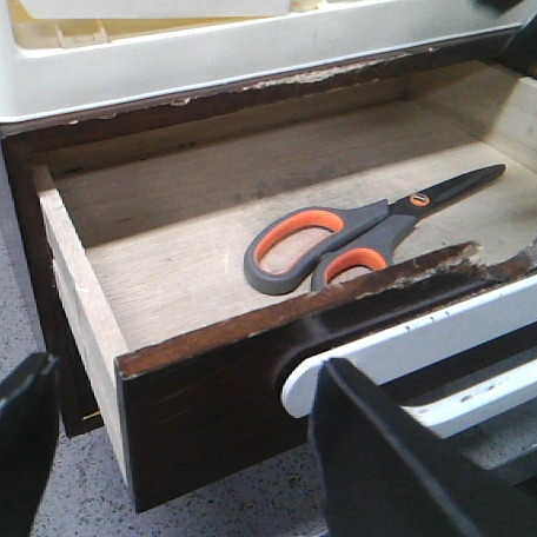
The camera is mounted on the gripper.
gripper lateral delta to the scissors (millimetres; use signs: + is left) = -96
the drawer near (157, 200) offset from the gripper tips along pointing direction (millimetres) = 234
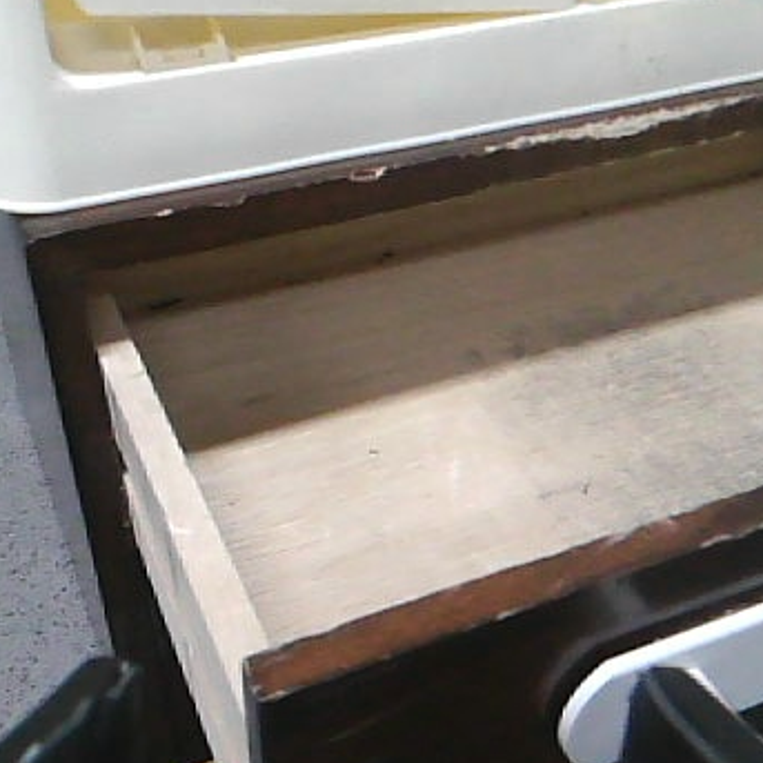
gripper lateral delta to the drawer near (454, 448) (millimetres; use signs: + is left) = -23
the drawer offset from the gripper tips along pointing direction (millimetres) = 193
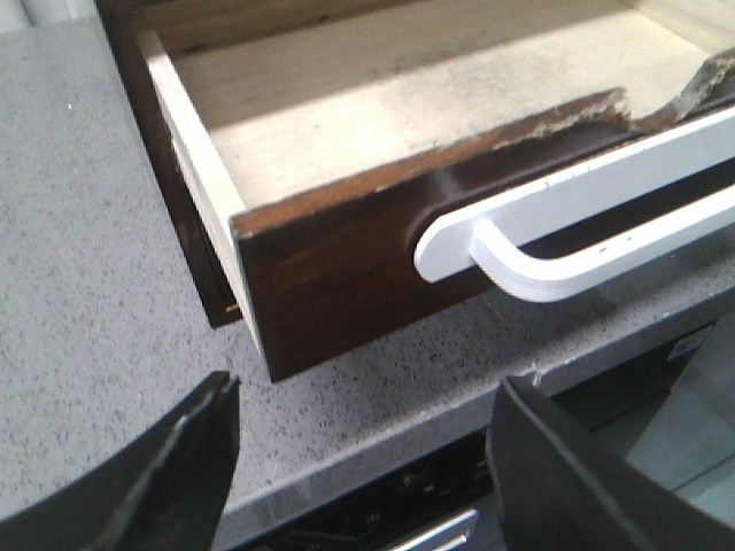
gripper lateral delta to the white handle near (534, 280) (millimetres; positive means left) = -52
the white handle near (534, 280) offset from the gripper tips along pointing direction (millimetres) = 60
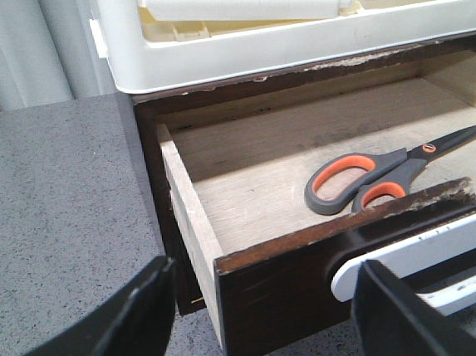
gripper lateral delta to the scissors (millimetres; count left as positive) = -93
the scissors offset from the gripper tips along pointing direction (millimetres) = 184
